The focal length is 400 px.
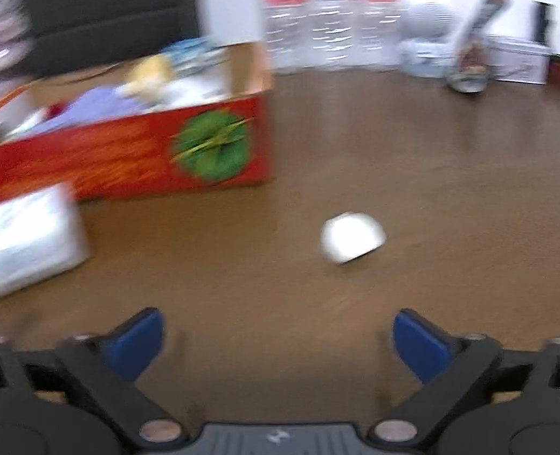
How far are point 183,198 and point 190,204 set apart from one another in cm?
1.0

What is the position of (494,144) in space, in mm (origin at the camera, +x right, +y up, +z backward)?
(208, 79, -343)

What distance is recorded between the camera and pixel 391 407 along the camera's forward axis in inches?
6.12

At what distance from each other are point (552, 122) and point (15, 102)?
669 mm

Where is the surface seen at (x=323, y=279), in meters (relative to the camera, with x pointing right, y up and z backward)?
(0.024, -0.029, -0.222)

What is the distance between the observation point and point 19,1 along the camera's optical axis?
0.45m

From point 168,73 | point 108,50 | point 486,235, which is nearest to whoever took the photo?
point 486,235

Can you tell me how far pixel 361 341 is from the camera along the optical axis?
186 millimetres

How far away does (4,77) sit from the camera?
492 mm

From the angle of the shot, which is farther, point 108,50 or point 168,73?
point 108,50

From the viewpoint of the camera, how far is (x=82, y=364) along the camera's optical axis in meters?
0.07

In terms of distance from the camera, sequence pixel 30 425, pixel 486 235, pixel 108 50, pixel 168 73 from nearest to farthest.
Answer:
pixel 30 425, pixel 486 235, pixel 168 73, pixel 108 50

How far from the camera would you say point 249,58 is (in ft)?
1.48

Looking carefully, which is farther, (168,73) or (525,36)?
(525,36)

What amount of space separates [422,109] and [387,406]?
359 millimetres

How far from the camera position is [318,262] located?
0.23m

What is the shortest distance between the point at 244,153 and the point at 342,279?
12.3 centimetres

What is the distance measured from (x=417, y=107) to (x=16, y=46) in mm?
584

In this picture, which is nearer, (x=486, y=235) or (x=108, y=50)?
(x=486, y=235)

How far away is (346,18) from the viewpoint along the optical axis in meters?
0.52

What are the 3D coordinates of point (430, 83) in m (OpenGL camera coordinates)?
(0.209, 0.199, -0.503)

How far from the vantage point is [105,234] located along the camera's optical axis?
269mm

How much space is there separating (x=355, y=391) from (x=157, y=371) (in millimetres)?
93
